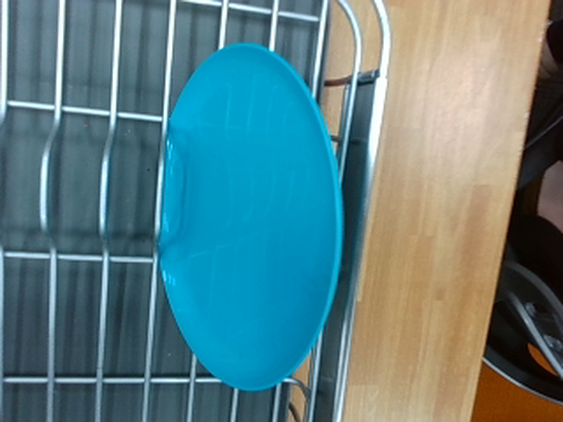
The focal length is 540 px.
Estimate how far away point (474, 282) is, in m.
0.45
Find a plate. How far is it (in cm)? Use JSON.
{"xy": [250, 211], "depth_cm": 28.1}
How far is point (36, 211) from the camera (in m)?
0.35
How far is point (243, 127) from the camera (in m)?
0.28
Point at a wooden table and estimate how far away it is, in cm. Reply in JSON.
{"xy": [449, 194], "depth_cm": 43.2}
